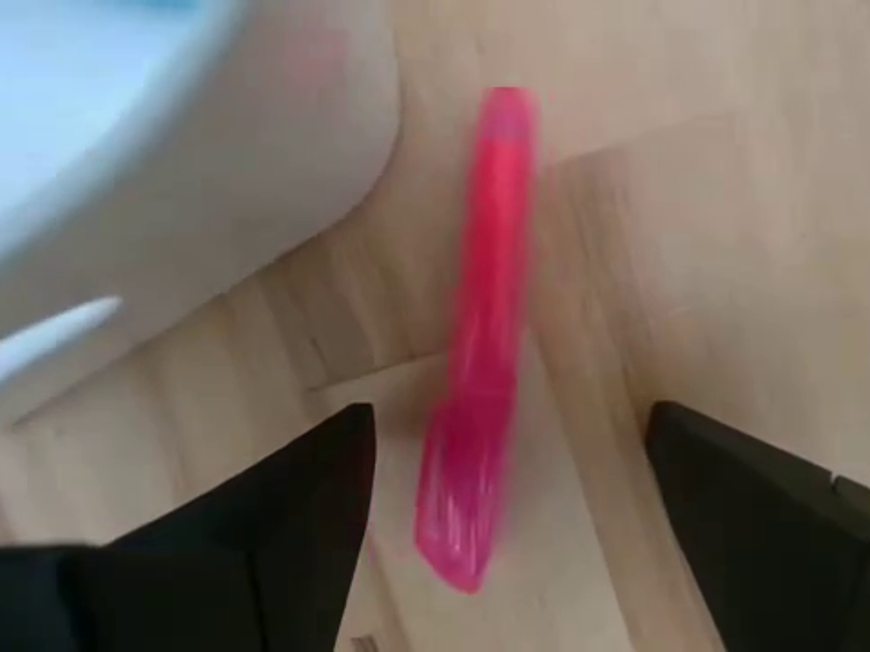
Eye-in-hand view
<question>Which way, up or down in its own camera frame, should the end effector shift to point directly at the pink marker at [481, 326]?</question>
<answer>Up, toward the pink marker at [481, 326].</answer>
